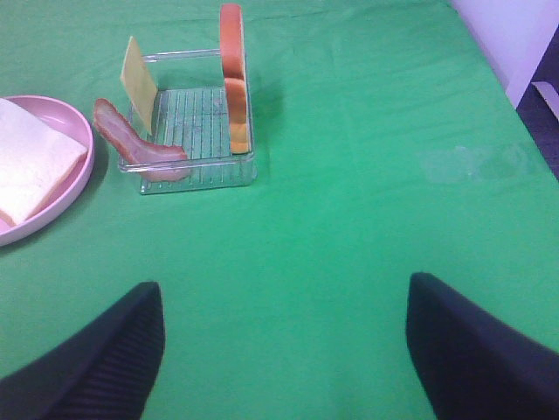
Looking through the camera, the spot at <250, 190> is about 18 in away.
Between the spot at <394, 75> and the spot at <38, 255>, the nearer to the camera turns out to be the spot at <38, 255>.
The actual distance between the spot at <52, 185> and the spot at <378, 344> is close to 13 in.
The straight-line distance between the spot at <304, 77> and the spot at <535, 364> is 21 in.
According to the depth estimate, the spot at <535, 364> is 3 in from the camera.
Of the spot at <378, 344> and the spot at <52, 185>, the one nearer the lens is the spot at <378, 344>.
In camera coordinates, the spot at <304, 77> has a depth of 23 in.
